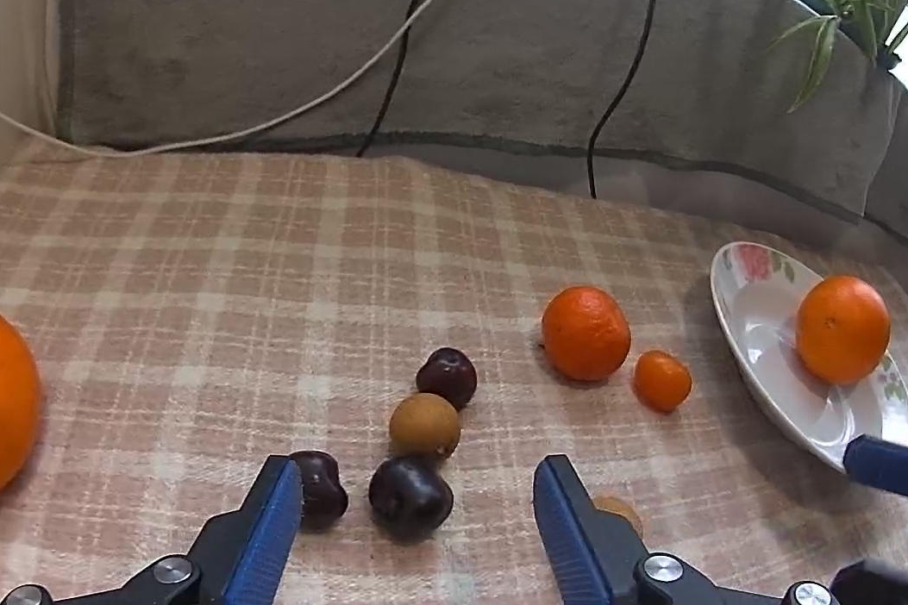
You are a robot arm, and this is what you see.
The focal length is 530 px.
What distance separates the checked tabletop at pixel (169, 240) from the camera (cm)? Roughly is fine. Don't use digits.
twenty-three centimetres
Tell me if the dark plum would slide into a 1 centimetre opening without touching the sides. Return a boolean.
false
